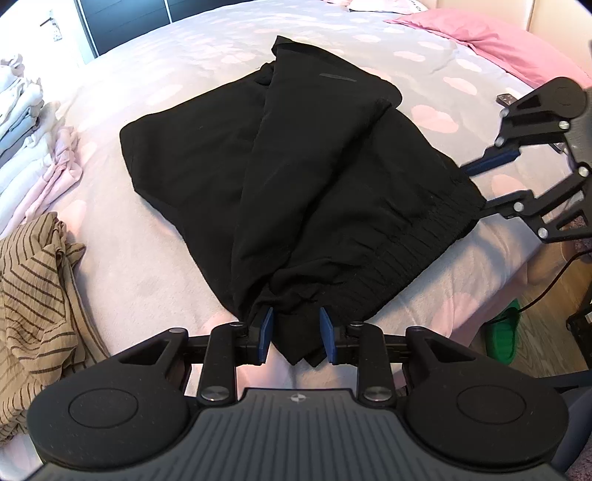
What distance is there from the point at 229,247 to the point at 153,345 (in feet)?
0.397

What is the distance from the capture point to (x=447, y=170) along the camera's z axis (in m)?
0.199

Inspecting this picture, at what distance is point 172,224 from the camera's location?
212mm

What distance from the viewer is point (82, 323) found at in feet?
0.505

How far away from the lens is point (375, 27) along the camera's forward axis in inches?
21.92

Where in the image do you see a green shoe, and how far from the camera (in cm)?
(502,333), 53.6 cm

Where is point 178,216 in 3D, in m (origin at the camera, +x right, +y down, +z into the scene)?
(-0.097, -0.024, 0.210)

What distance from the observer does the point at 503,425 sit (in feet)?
0.122

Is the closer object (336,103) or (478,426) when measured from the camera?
(478,426)

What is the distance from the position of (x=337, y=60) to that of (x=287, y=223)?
25.6 cm

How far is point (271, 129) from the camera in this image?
0.223m

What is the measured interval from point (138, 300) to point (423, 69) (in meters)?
0.533

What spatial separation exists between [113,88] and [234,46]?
0.980ft

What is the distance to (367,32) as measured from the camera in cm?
52.3

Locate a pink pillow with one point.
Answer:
[499, 41]

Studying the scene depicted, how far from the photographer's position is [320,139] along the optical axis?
20.2 cm

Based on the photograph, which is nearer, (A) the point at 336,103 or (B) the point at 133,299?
(B) the point at 133,299

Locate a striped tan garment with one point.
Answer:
(34, 288)

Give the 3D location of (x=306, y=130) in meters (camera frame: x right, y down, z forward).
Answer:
(0.006, -0.095, 0.215)

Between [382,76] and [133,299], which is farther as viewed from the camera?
[382,76]
